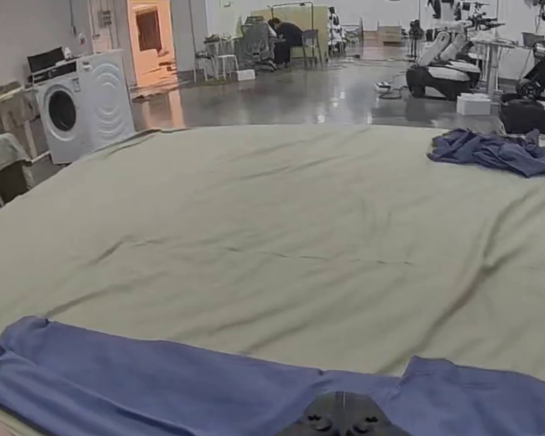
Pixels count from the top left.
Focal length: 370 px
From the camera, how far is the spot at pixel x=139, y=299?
~0.487 metres.
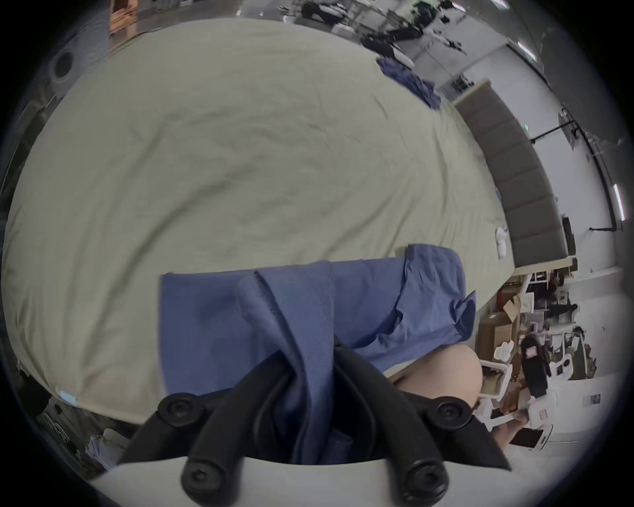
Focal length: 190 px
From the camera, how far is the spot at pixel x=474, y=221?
~0.433 metres.
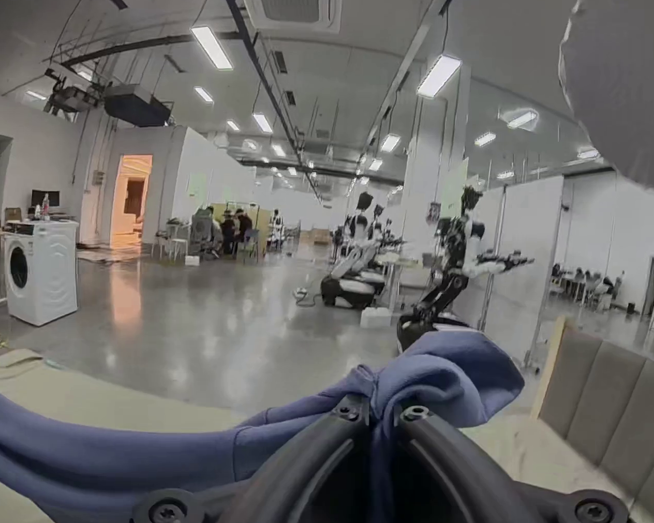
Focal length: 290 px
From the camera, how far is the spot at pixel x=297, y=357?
~2.265 metres.
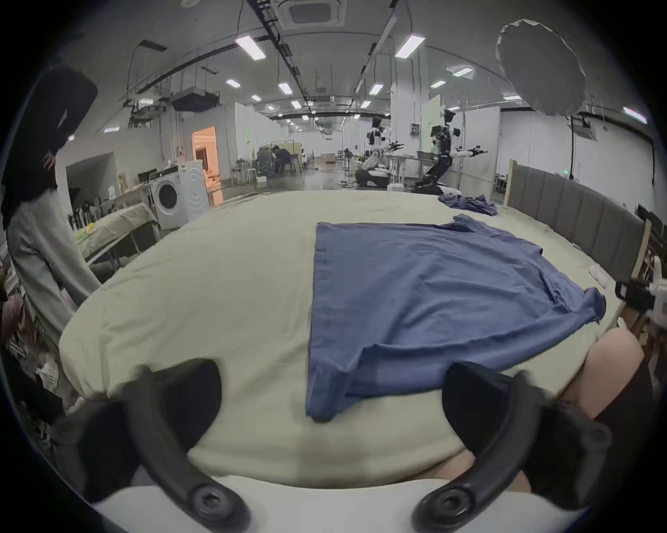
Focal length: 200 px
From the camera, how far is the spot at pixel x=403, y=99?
~4.403 metres.
